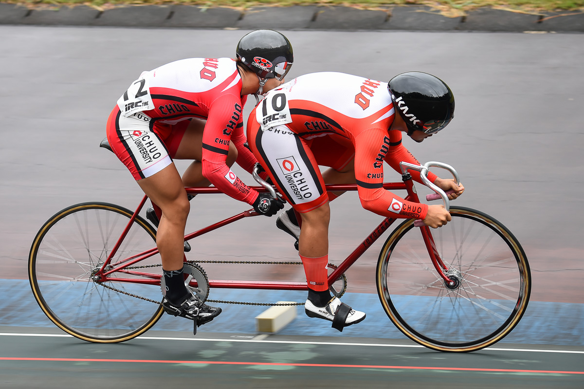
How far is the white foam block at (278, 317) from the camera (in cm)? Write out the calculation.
Endpoints: (258, 331), (294, 306)
Actual size ≈ 30.5 cm
Size in the image = √((294 - 258)² + (331 - 306)²) = 44 px
Focal length ≈ 1300 px
Distance = focal length · actual size / size in the image = 1300 · 30.5 / 44 = 901.1 cm
